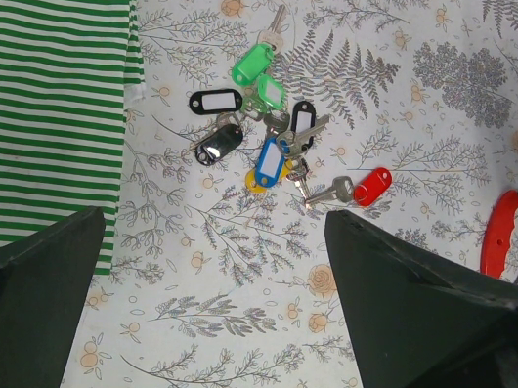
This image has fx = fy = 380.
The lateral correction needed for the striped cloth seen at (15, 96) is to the left.
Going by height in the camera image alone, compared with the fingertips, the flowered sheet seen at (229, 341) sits lower.
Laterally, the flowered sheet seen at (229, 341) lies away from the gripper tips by 1.0 centimeters right.
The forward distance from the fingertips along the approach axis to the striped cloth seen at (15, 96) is 15.7 centimeters.
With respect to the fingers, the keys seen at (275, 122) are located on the right.
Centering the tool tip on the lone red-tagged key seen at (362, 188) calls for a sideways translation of 13.7 centimeters right.
